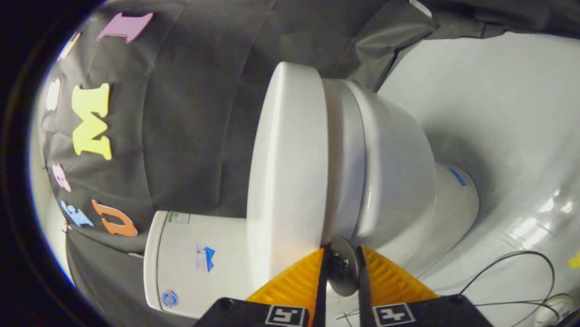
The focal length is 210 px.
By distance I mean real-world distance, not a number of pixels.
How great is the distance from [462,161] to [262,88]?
0.797 m

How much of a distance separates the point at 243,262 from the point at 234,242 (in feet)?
0.235

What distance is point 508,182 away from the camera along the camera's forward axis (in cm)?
25.4

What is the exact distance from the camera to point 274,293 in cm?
8.7

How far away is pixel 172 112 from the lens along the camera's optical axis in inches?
30.80

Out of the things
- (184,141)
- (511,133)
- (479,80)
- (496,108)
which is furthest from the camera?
(184,141)

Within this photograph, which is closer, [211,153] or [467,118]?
[467,118]

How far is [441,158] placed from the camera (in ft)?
1.503

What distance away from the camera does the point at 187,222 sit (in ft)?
1.750

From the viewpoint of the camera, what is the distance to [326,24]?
0.670 meters

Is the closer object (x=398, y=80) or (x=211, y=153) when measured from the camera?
(x=398, y=80)

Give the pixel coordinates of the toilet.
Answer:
(400, 176)

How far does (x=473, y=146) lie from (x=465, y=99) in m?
0.167

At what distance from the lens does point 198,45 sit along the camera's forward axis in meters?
0.652

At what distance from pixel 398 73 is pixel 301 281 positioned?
0.887 metres

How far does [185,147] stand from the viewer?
890 mm

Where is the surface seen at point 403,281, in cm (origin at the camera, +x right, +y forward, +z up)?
(5.4, 8.1, -7.2)

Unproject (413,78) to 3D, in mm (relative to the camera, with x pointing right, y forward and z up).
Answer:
(426, 612, 365)
